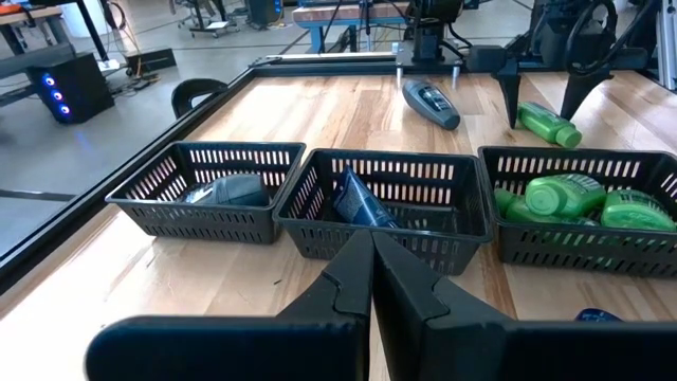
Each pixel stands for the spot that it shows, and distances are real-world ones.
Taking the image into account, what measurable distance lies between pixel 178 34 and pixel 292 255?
21.837 ft

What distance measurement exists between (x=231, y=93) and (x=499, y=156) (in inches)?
20.72

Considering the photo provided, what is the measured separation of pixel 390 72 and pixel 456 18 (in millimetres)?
156

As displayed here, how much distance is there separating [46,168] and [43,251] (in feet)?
9.85

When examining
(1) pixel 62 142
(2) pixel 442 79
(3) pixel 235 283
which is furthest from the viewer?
(1) pixel 62 142

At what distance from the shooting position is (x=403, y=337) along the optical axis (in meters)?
0.07

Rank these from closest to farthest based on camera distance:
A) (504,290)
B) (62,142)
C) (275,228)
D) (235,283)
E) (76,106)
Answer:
(504,290)
(235,283)
(275,228)
(62,142)
(76,106)

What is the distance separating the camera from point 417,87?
0.52 meters

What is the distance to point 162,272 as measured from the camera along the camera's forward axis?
11.68 inches

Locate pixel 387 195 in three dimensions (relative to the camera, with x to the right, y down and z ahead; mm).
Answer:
(47, 1, 346)

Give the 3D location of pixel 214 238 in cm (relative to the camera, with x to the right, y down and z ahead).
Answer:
(-11.8, 4.2, 32.0)

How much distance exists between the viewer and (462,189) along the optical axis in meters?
0.32

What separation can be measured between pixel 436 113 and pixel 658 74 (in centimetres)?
42.9

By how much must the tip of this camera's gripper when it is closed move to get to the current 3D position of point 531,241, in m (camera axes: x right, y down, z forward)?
(0.129, 0.016, 0.139)

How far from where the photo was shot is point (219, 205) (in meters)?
0.28

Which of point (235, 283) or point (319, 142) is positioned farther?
point (319, 142)

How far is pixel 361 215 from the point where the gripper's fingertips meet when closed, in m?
0.19

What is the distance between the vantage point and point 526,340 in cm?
3.4

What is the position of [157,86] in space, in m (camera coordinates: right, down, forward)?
(-2.236, -1.313, 4.141)

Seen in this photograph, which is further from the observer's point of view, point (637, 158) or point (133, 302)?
point (637, 158)

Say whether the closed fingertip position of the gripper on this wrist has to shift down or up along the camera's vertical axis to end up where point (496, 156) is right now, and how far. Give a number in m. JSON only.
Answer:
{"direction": "up", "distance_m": 0.055}

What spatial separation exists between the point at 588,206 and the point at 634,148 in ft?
0.76

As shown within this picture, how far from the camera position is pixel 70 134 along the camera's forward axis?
308.5cm

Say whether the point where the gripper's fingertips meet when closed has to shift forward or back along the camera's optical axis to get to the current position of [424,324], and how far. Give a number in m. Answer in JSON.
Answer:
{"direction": "back", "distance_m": 0.051}

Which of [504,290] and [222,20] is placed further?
[222,20]

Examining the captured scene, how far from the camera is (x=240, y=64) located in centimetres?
464.6

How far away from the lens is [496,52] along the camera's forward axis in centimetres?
42.2
